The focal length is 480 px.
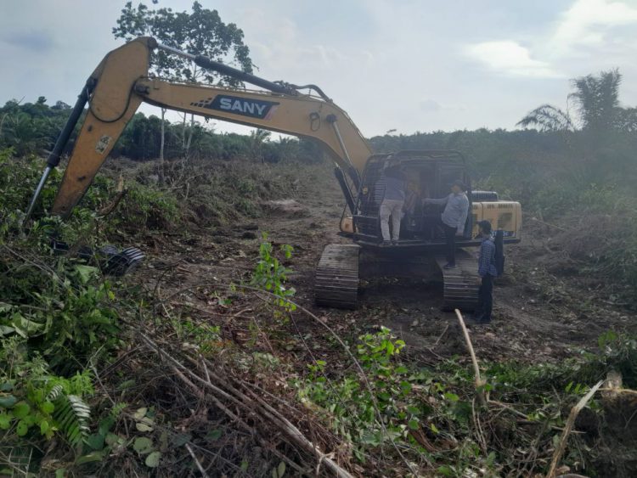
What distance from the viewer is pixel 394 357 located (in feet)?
17.3

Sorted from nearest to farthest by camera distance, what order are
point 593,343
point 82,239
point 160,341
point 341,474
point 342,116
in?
point 341,474 < point 160,341 < point 82,239 < point 593,343 < point 342,116

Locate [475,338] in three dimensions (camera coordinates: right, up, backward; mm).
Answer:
(1980, -1256, -6023)

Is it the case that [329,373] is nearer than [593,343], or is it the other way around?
[329,373]

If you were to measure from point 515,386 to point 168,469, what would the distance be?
2.96 m

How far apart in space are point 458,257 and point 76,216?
605 centimetres

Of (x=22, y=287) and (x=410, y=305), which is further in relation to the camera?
(x=410, y=305)

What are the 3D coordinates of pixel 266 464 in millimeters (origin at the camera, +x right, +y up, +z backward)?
(-284, -1229, -2592)

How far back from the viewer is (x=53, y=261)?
4.39m

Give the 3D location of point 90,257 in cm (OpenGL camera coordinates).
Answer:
(-264, -22, -551)

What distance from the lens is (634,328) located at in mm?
6691

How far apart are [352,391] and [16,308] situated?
269cm

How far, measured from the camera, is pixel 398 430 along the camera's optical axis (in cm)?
329

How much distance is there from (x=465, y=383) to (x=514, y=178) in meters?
18.9

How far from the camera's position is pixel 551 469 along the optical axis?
105 inches

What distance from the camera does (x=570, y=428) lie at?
280cm

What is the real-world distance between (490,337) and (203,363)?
4.28 meters

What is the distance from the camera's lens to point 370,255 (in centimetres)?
876

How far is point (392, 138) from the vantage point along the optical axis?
40688mm

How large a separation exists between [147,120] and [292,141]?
13601 mm

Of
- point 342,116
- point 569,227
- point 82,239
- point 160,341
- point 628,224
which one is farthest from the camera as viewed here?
point 569,227

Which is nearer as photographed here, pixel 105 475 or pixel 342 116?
pixel 105 475

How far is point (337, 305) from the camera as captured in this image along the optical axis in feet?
22.7
